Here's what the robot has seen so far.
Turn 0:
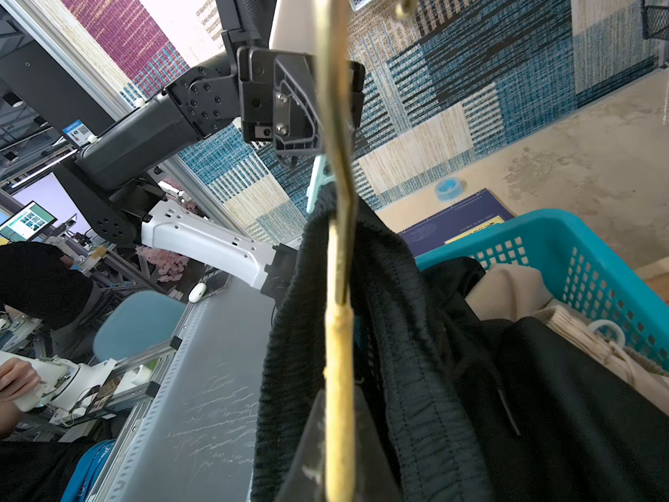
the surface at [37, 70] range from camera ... 25.7 in
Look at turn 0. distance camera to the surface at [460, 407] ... 4.2 in
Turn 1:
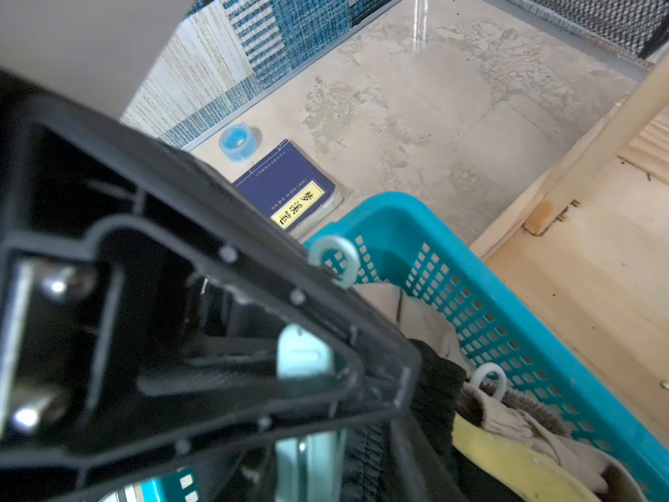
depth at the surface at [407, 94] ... 15.7 in
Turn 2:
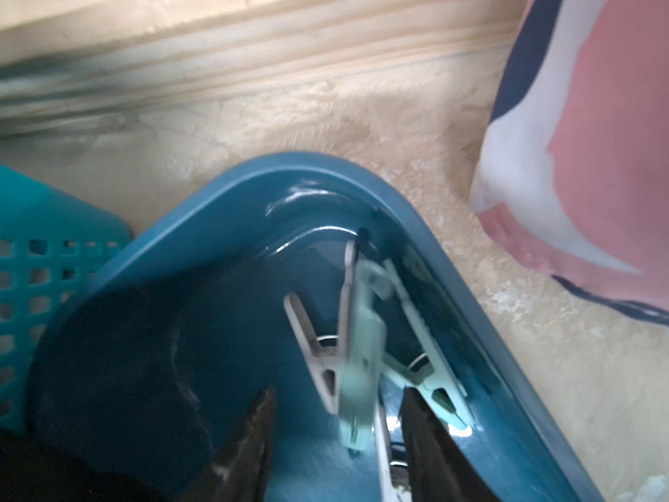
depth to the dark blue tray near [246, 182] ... 3.6 in
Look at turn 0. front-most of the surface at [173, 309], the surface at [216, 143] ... the surface at [216, 143]
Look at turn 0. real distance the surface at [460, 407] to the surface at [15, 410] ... 43.8 in
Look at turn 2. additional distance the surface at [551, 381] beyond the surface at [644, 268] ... 2.6 in
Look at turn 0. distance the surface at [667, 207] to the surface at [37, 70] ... 46.5 in
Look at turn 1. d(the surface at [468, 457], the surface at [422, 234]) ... 5.2 in
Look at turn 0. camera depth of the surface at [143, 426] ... 25.5 in
